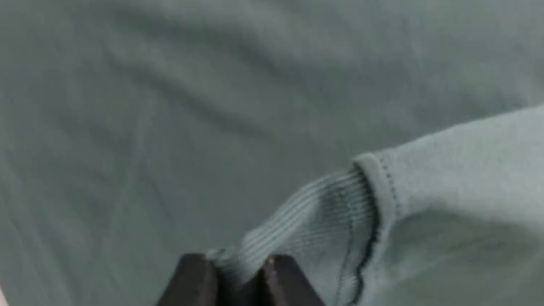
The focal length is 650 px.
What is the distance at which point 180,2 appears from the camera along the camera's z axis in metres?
0.27

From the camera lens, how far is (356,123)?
0.28 meters

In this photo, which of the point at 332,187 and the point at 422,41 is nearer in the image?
the point at 332,187

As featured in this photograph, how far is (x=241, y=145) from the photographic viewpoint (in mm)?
274

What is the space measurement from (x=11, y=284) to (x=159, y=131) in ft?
0.28

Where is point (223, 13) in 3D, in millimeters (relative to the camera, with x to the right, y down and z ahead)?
(-21, -60, 275)

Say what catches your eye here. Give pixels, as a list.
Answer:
- ribbed sleeve cuff (307, 218)

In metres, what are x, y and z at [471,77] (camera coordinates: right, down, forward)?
(0.087, -0.034, 0.292)

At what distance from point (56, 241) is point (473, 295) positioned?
16.9 cm

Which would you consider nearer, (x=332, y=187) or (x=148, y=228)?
(x=332, y=187)

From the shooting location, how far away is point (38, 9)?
0.874 feet

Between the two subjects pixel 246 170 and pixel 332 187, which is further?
pixel 246 170

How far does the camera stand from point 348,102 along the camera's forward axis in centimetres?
28.3

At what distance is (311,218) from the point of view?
0.14 metres

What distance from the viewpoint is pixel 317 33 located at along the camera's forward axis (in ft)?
0.92

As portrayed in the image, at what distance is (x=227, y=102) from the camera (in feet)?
0.90

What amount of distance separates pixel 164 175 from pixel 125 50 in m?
0.06

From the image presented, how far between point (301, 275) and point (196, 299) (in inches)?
0.77
